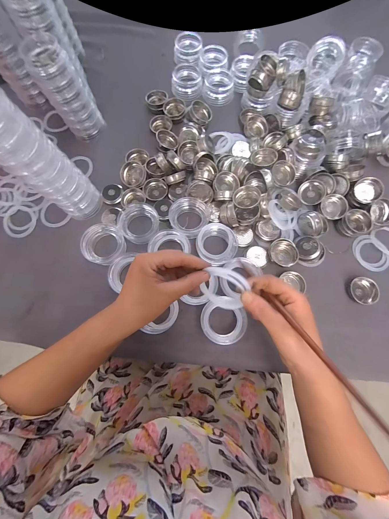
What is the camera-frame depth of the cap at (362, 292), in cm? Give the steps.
Opposite edges: (349, 290), (379, 290)
Real size across the view ≈ 5.1 cm
Size in the image = 379 - 349 = 30 px
Focal length ≈ 220 px
Distance = focal length * real size / size in the image = 220 * 5.1 / 30 = 37.4 cm
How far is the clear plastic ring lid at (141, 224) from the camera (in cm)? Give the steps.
Opposite edges: (117, 223), (159, 223)
Real size across the view ≈ 7.4 cm
Size in the image = 159 - 117 = 42 px
Distance = focal length * real size / size in the image = 220 * 7.4 / 42 = 38.8 cm
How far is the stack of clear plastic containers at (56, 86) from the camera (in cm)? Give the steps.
Opposite edges: (29, 35), (96, 135)
Real size across the view ≈ 22.2 cm
Size in the image = sqrt((96 - 29)^2 + (135 - 35)^2) = 120 px
Distance = focal length * real size / size in the image = 220 * 22.2 / 120 = 40.7 cm
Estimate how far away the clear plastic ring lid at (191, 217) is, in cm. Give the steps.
Opposite edges: (168, 217), (210, 217)
Real size across the view ≈ 7.3 cm
Size in the image = 210 - 168 = 42 px
Distance = focal length * real size / size in the image = 220 * 7.3 / 42 = 38.2 cm
